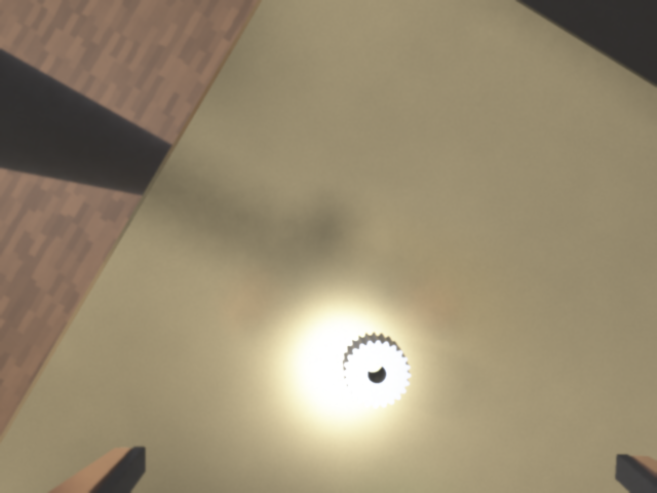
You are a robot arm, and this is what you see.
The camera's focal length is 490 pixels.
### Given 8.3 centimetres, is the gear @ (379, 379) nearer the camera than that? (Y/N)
N

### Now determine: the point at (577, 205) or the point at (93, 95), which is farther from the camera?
The point at (93, 95)

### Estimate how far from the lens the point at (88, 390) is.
16.0 centimetres

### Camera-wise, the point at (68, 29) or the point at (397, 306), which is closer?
The point at (397, 306)

